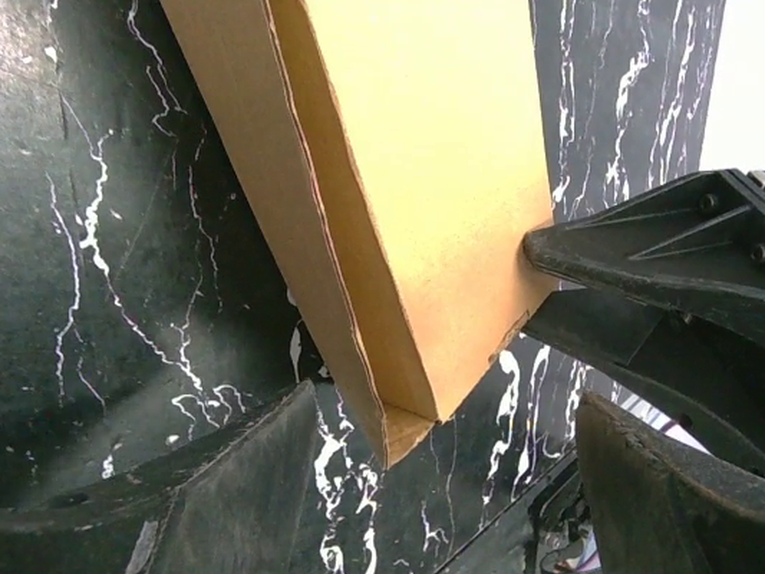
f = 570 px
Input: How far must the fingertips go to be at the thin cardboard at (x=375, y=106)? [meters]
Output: around 0.075 meters
